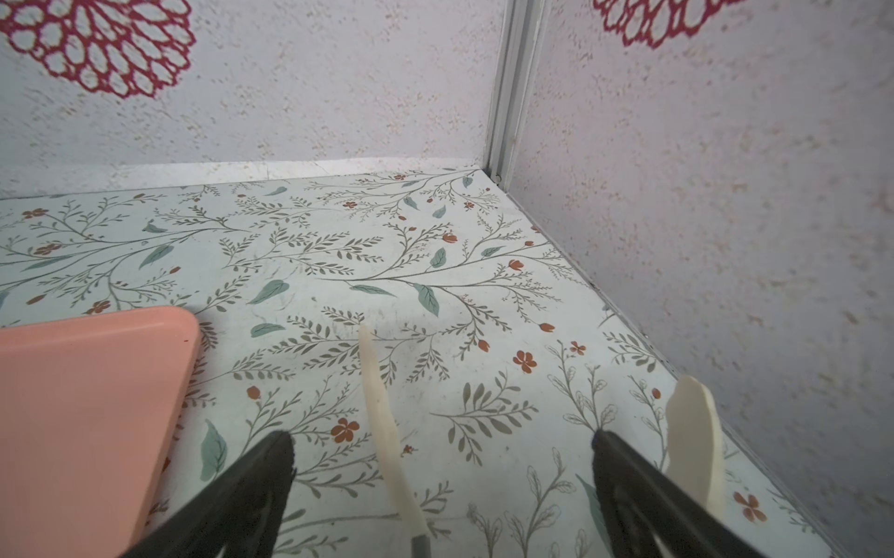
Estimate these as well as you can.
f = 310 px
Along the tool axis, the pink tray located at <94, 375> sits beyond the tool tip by 84 mm.
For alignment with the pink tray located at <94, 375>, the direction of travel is left.
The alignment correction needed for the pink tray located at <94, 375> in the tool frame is 211 mm left and 51 mm down.
